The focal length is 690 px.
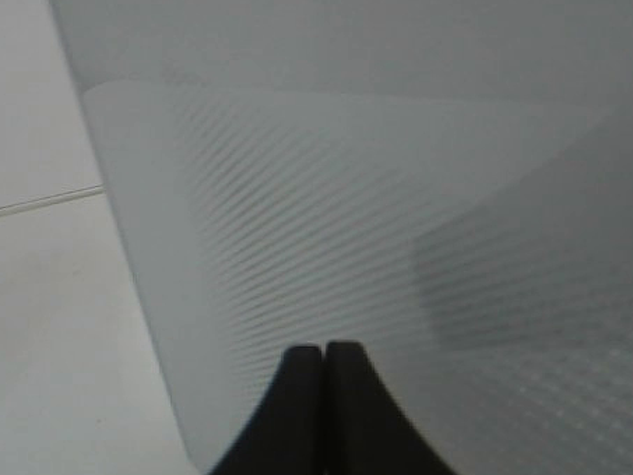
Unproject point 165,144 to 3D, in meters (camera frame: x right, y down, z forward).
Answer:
(-0.037, -0.023, 0.169)

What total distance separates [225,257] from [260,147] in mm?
45

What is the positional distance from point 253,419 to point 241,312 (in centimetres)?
9.7

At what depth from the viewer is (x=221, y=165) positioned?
0.511 feet

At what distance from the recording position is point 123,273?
0.414 metres

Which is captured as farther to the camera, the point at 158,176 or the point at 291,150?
the point at 158,176

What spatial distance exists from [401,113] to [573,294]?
38 mm

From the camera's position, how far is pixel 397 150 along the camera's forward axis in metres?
0.115

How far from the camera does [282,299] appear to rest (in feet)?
0.552

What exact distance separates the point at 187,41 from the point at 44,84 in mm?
525

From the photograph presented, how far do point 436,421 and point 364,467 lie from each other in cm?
7.2

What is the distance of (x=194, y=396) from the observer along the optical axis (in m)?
0.258

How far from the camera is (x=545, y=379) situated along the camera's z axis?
0.119 metres

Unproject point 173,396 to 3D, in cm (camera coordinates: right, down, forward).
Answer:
(-5.6, 6.3, 27.7)

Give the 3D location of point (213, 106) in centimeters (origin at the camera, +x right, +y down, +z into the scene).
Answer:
(-2.2, -2.8, 14.6)

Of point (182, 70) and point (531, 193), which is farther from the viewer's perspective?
point (182, 70)

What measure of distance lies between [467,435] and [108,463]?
22.1cm

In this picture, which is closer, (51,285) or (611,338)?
(611,338)

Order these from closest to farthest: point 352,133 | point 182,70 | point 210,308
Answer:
point 352,133, point 182,70, point 210,308

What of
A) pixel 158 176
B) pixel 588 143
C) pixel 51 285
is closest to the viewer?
pixel 588 143

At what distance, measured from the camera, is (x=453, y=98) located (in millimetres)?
103

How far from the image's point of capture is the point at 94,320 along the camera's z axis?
38.5 cm

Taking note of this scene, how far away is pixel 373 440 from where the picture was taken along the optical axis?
0.087 meters
